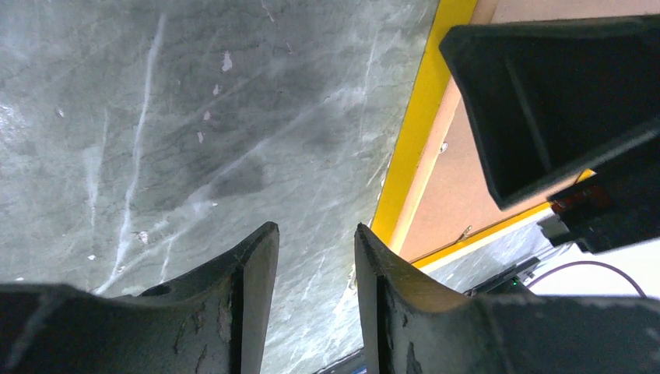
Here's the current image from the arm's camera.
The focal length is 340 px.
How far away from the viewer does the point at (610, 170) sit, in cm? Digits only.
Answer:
10.8
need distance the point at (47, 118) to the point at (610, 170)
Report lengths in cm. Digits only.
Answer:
17.8
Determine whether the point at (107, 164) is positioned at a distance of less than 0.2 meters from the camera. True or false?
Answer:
true
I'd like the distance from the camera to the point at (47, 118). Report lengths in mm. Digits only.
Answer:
101
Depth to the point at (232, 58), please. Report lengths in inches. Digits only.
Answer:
4.7
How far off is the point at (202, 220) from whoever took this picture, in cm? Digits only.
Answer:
15.5
